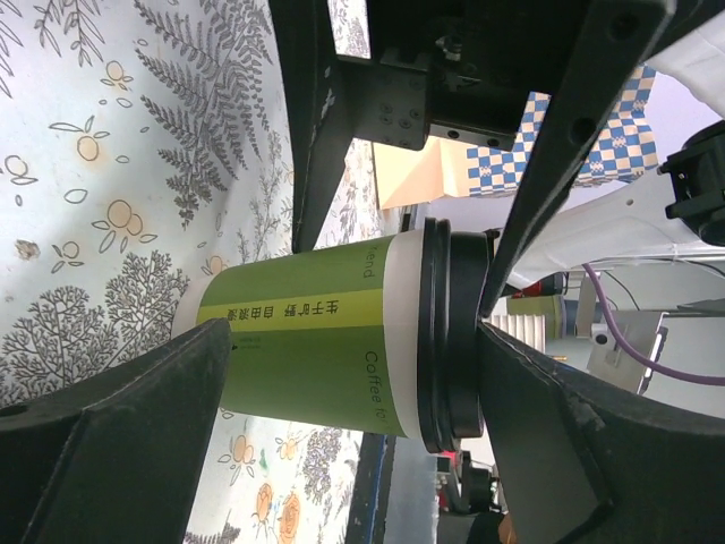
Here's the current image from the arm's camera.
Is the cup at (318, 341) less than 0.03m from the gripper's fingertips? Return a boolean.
true
